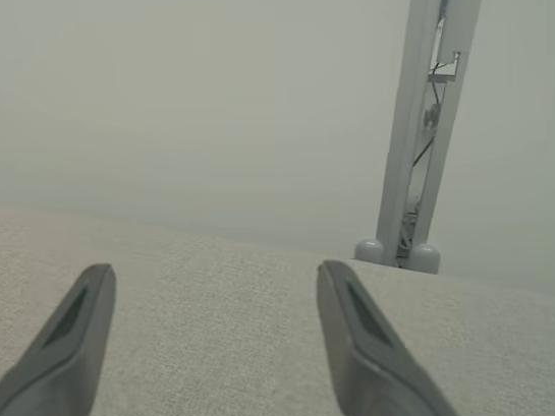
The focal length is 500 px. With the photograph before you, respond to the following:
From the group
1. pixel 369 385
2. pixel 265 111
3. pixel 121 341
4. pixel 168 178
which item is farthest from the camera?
pixel 168 178

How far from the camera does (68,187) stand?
0.833m

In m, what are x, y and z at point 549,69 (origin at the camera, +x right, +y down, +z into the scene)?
(0.306, -0.157, 0.620)

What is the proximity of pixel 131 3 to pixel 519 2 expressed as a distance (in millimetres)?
476

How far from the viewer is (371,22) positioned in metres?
0.636

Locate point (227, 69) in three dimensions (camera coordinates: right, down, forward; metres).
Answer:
(-0.070, -0.189, 0.696)

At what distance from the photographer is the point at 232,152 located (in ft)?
2.441

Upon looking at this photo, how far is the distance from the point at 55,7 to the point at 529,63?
626 millimetres

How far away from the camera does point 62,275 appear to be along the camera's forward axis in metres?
0.397

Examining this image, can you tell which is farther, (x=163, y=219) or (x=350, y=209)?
(x=163, y=219)

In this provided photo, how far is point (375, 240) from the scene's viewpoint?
0.761 m

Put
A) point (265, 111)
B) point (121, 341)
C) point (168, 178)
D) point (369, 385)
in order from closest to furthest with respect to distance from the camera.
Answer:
point (369, 385)
point (121, 341)
point (265, 111)
point (168, 178)

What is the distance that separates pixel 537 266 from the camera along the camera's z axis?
723 mm

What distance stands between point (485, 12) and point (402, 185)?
0.228 meters

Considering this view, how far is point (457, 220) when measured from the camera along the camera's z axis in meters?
0.725

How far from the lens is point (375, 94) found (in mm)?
671

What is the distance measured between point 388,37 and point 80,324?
624mm

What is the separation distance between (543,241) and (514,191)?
0.267ft

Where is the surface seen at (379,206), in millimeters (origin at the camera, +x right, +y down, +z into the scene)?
(141, 0, 736)

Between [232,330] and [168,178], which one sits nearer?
[232,330]

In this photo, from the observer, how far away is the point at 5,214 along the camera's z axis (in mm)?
513

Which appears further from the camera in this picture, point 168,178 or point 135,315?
point 168,178

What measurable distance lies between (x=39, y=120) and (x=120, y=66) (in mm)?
185
